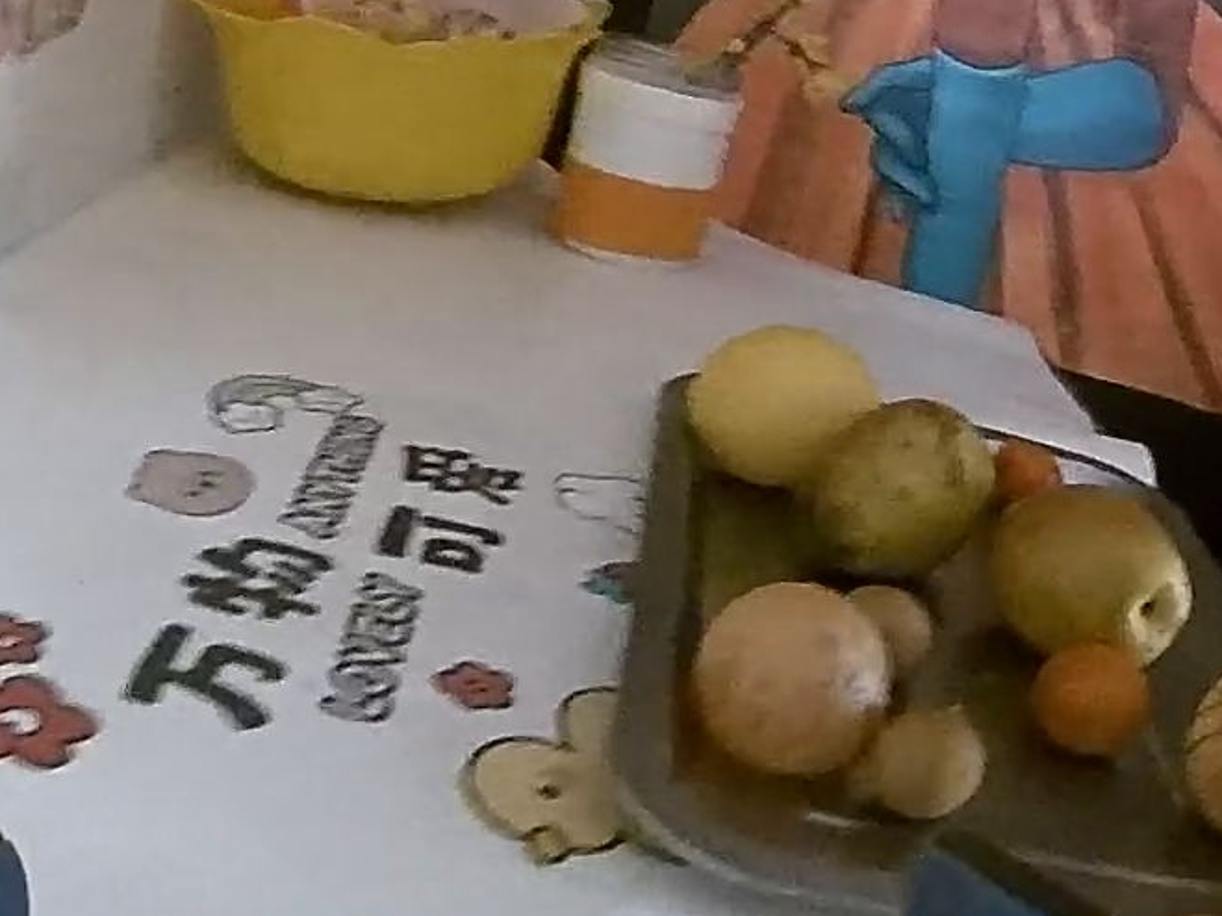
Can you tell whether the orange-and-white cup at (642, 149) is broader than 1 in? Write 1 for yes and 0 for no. 1
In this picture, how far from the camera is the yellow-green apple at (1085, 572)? ~0.356 m
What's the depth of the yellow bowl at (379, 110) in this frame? ~0.621 m
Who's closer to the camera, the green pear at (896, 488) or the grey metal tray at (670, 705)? the grey metal tray
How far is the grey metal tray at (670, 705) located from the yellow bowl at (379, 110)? ~0.402 m
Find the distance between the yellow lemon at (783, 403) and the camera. ~0.438 m
